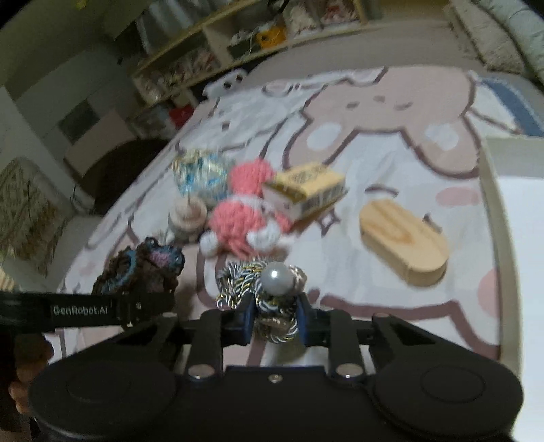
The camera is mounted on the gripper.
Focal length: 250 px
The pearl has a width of 17 millimeters.
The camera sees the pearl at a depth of 119 millimeters.
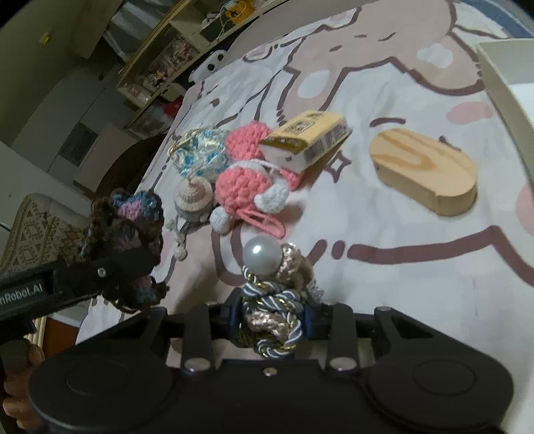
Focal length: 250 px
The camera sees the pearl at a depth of 102 millimeters.
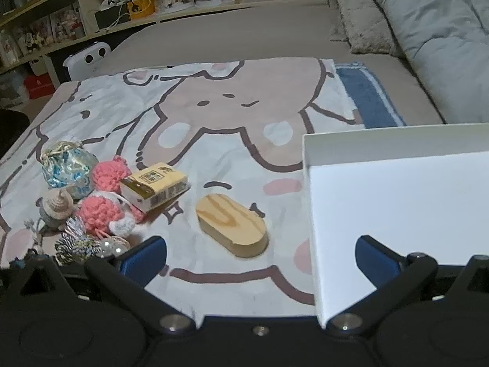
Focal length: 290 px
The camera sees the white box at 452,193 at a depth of 311 millimeters.
